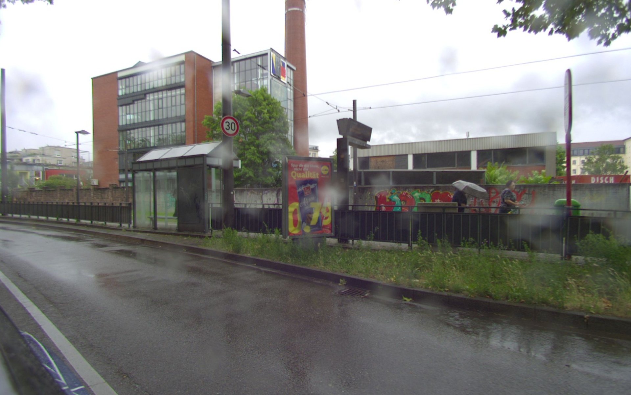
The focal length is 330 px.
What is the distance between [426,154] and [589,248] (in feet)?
61.7

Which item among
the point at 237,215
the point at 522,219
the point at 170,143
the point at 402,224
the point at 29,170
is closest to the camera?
the point at 522,219

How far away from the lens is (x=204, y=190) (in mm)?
10845

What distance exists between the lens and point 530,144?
793 inches

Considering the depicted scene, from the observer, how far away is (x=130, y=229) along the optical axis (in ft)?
42.7

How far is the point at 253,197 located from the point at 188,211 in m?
10.6

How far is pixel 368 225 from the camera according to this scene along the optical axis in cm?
801

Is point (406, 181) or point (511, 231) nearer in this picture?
point (511, 231)

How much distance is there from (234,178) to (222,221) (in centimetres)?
2141

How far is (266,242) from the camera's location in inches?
309

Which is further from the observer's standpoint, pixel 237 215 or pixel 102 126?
pixel 102 126

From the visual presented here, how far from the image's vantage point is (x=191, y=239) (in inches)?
422

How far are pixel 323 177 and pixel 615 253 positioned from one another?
5.30 metres

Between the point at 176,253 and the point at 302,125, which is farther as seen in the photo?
the point at 176,253

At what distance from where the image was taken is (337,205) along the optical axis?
330 inches

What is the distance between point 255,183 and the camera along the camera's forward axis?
33569mm

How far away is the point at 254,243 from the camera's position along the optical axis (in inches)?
340

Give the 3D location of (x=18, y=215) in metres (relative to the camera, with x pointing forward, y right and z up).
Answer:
(20.70, -18.46, -1.18)

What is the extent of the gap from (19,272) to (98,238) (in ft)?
21.7

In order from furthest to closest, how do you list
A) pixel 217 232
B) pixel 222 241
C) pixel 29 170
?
1. pixel 29 170
2. pixel 217 232
3. pixel 222 241

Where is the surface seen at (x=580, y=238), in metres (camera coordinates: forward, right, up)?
(6.04, 4.98, -0.75)

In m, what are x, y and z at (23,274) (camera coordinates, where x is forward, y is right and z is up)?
(6.50, -5.70, -1.51)

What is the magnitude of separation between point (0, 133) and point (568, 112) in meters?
31.2
